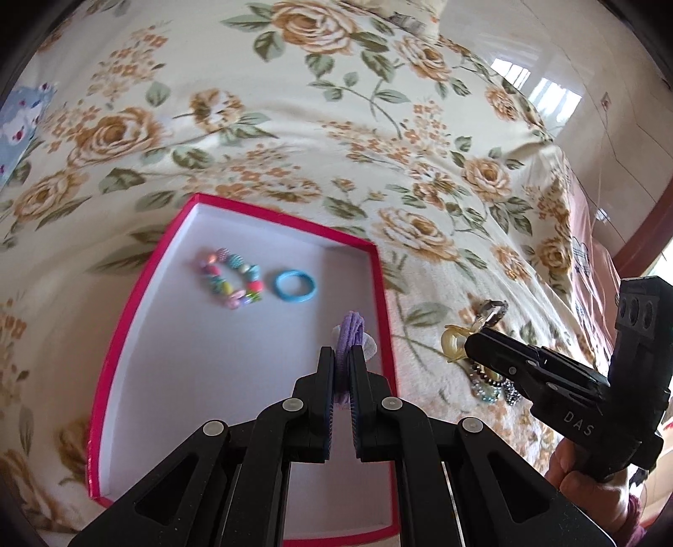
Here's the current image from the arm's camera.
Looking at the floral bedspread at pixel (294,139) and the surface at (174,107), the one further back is the floral bedspread at pixel (294,139).
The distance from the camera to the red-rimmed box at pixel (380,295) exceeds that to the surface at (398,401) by one hundred seventy-eight millimetres.
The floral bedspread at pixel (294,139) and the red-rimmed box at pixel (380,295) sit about three hundred forty-three millimetres from each other.
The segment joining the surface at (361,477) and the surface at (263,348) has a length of one hundred thirty-one millimetres.
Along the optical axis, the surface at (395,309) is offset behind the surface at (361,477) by one hundred twenty-six millimetres.
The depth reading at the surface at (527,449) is two hundred seven millimetres.
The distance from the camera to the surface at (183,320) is one hundred eighty-one millimetres.
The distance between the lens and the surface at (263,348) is two hundred millimetres.
